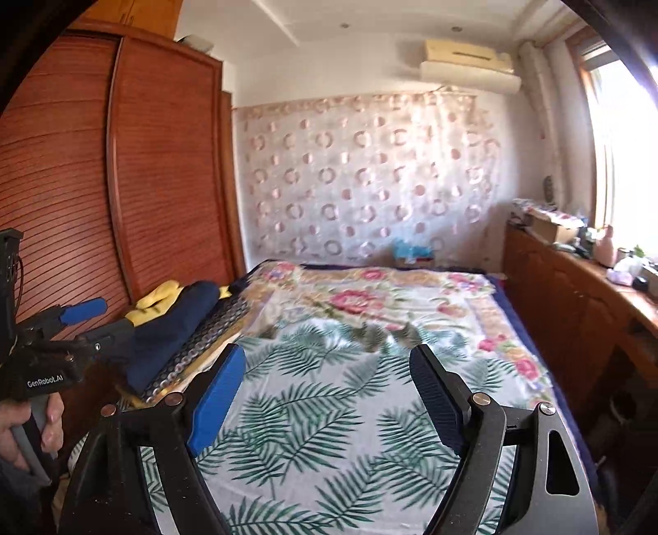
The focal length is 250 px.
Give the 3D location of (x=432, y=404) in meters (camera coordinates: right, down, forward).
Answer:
(0.042, 0.051, 0.088)

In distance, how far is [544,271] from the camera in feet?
3.928

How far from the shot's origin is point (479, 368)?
368mm

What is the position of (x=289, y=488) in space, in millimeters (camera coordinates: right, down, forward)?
(-46, 241, 215)

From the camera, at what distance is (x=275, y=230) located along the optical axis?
228.9 cm

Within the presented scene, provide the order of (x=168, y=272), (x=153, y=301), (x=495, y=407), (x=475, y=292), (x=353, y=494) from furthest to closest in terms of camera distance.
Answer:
(x=475, y=292) > (x=168, y=272) > (x=153, y=301) > (x=353, y=494) > (x=495, y=407)

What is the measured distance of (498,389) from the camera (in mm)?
315

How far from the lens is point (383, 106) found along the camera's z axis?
1.654 metres

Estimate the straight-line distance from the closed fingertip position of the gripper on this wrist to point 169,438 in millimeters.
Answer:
91

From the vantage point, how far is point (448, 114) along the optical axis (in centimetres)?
154.0

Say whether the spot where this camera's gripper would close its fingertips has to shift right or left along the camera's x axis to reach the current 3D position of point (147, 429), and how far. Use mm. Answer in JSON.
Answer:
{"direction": "left", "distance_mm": 62}

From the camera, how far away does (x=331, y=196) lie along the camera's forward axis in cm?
204.9

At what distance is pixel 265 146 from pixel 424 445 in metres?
2.327

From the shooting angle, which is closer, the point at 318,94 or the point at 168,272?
the point at 168,272

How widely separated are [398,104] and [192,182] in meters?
1.635

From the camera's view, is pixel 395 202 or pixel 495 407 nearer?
pixel 495 407

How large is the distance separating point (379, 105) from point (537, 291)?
1816mm

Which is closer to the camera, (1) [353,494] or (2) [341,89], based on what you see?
(1) [353,494]

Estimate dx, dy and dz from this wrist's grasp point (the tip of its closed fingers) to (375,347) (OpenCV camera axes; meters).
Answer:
(0.155, 0.192, 0.697)

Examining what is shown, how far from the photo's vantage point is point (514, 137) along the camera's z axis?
4.753ft

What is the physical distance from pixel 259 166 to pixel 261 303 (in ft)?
4.784

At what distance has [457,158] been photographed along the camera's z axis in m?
1.660

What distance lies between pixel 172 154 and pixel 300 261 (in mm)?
1590

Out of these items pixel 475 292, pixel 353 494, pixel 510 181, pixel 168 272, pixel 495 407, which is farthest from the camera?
pixel 510 181

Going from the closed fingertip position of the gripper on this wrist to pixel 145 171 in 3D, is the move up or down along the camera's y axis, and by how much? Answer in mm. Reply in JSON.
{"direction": "up", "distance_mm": 468}

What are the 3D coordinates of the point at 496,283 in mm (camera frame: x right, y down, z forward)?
(990, 25, 1266)

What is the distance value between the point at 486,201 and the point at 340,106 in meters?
1.427
